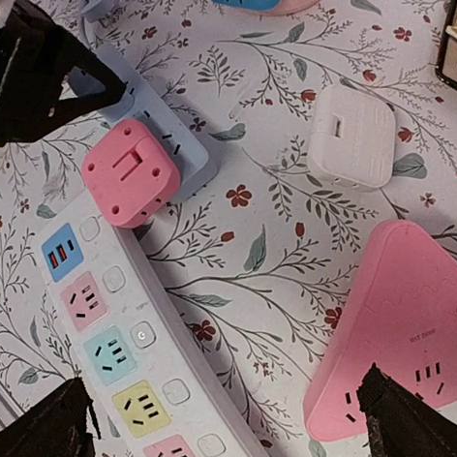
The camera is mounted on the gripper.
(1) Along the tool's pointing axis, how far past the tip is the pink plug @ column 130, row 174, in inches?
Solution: 5.3 in
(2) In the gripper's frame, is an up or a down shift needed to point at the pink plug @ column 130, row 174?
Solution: up
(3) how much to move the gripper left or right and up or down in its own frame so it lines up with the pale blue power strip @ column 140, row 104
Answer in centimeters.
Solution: left by 6.1 cm and up by 7.5 cm
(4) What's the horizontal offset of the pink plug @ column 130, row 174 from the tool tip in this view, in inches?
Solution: left by 2.3 in
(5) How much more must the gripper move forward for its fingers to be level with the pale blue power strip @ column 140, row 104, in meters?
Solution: 0.188 m
